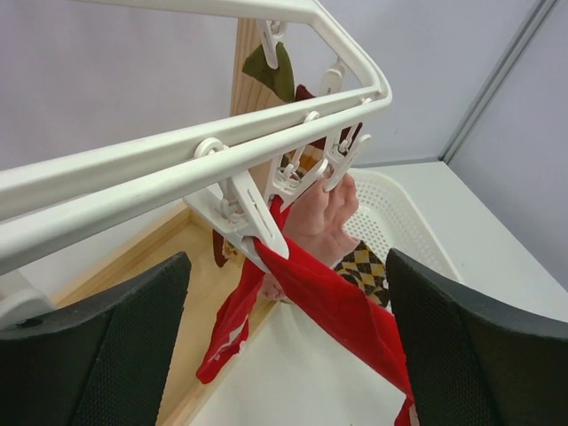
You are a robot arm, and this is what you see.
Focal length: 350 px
- The gripper tips — how far from the white plastic clip at (241,216)? Roughly is fine. Don't use digits.
- One inch.
- how far till the fingertips are even with the small white clip at (332,80)
Roughly is fine. Don't use digits.
- Seven inches.
- Follow the gripper's pointing line: does it get within 0.74 inches of the small white clip at (332,80)? Yes or no?
- No.
